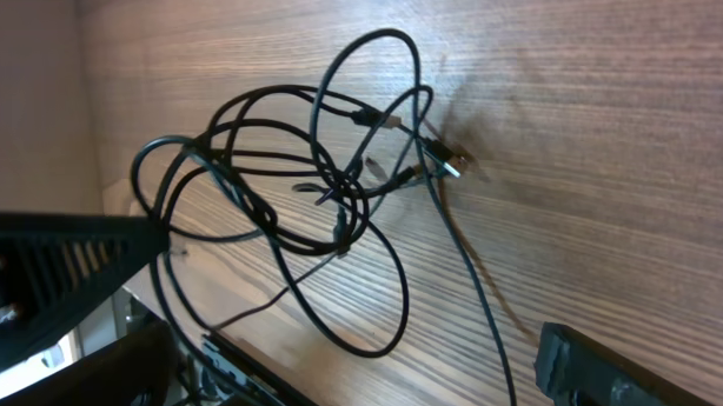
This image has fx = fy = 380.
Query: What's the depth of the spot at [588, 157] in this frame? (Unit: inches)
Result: It's 8.6 in away.
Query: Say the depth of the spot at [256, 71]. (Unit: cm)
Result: 38.8 cm from the camera.
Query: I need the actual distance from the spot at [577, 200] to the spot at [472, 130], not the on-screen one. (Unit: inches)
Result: Estimated: 3.1 in.
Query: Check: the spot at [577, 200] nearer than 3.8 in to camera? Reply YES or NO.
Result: NO
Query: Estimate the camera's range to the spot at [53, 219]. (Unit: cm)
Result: 15.9 cm, roughly.
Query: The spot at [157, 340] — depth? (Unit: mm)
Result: About 86 mm.
